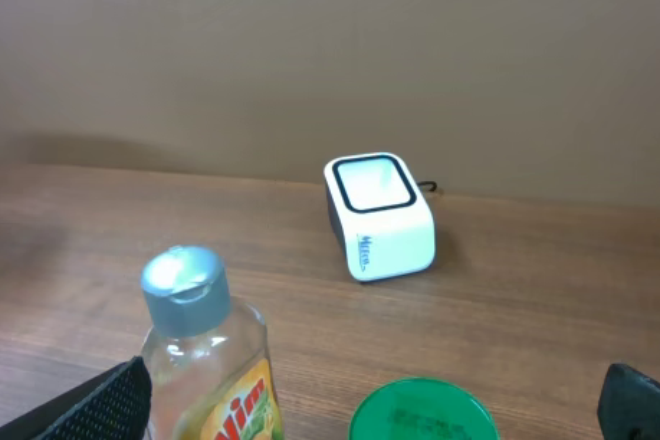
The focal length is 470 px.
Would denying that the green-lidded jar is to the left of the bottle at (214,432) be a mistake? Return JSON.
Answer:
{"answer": "no"}
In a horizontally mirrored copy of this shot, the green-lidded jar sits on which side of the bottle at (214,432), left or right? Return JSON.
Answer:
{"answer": "left"}
